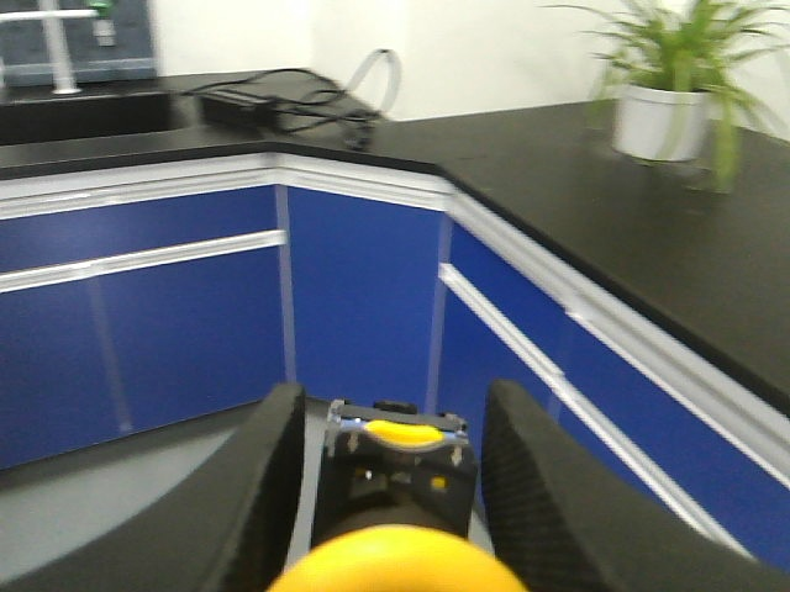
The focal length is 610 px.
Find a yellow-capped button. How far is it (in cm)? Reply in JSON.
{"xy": [401, 434], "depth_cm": 10.4}
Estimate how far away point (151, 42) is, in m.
1.663
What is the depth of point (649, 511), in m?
0.074
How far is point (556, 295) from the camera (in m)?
0.891
